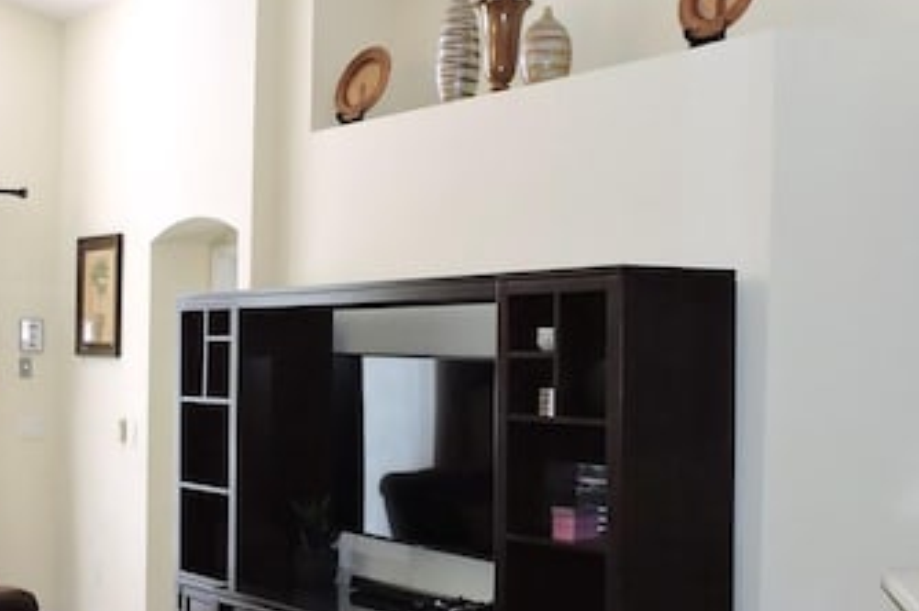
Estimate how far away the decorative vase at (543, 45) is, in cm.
548.4
